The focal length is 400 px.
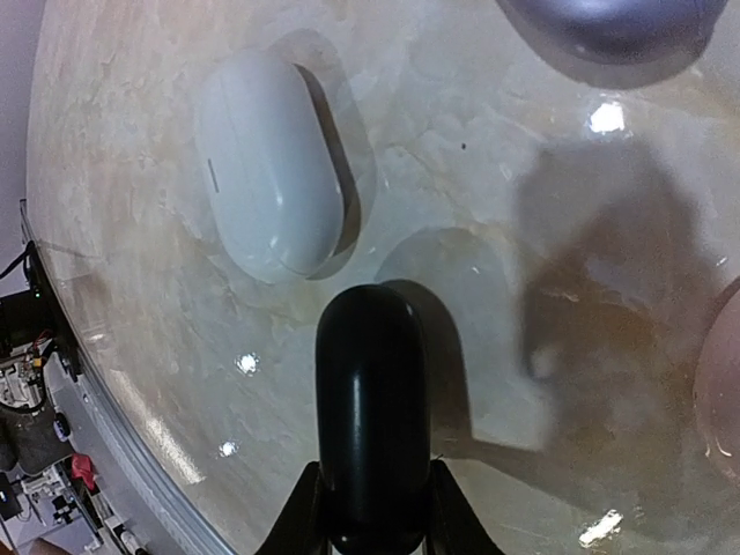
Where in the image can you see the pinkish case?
[723,393]

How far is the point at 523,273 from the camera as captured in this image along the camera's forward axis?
8.4 centimetres

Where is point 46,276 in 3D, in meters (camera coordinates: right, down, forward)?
(-0.396, 0.001, 0.368)

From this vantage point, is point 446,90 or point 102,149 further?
point 102,149

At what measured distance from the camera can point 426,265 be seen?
0.10 m

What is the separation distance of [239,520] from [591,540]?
0.20 metres

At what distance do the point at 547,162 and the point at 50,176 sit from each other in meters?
0.42

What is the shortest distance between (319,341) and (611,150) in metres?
0.07

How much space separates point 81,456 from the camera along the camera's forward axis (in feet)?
1.81

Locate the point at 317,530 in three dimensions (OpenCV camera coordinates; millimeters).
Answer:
(-11, 53, 70)

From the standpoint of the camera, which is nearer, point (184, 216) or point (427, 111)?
point (427, 111)

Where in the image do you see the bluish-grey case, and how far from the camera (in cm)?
[612,23], 4.5 cm

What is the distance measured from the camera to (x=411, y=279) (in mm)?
100

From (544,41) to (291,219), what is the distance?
7.0 cm

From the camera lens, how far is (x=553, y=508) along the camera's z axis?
0.09 meters

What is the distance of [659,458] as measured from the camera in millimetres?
71

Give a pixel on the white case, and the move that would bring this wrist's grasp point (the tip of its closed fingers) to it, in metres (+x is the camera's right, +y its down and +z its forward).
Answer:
(272, 179), offset (-0.025, -0.075, -0.004)

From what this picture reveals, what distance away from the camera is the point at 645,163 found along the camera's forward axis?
0.06 m

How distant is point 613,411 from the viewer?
0.08 meters

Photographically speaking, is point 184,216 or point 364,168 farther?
point 184,216
